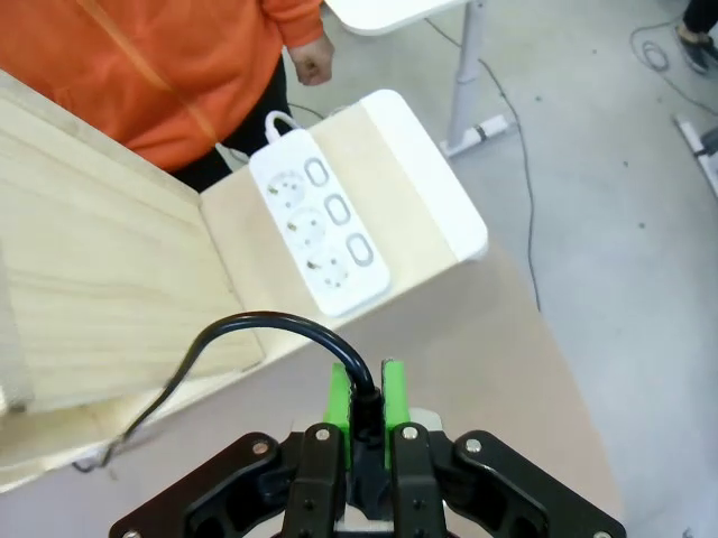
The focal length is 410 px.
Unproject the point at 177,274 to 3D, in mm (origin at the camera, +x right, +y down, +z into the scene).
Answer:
(-145, -3, 303)

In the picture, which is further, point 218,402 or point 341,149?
point 218,402

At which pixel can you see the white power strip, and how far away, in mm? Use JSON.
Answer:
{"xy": [324, 230], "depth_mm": 357}

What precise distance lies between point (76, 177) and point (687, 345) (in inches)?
68.48

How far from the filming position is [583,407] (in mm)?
387

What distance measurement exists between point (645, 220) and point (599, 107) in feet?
1.635

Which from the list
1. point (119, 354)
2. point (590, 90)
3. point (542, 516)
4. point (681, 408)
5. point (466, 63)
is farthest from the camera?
point (590, 90)

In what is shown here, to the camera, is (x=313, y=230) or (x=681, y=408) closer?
(x=313, y=230)

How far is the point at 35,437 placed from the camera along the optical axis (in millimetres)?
262

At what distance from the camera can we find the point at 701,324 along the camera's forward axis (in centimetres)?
116.6

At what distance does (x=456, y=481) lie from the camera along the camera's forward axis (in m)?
0.092

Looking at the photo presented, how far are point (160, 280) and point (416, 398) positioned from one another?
27.8 cm

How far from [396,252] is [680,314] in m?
1.428

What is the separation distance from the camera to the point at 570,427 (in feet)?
1.262

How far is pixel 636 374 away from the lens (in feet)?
3.903

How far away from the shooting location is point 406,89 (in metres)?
1.492

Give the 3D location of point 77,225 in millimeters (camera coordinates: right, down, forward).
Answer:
(-167, -31, 200)

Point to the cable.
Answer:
(269, 321)

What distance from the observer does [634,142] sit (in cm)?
131.5
